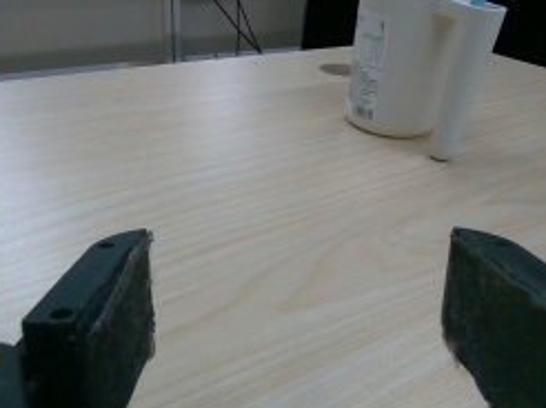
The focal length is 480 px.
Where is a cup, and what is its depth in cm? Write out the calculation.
Location: (427, 34)
Opposite edges: (357, 42), (478, 84)
Span in pixels = sqrt((478 - 357)**2 + (84 - 42)**2) = 128 px
Physical span ~ 8.8 cm
Distance from the camera = focal length * physical span / span in pixels = 480 * 8.8 / 128 = 33.0 cm
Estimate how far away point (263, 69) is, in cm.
48.8
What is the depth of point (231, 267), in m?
0.217
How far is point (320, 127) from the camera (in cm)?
36.6
